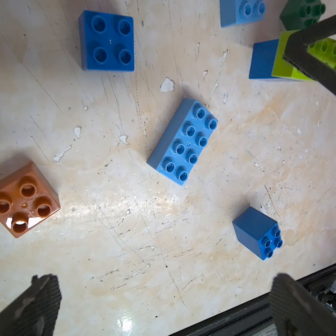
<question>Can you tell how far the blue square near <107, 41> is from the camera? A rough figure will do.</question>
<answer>Depth: 14 cm.</answer>
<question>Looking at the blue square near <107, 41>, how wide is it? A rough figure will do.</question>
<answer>Maybe 3 cm.</answer>
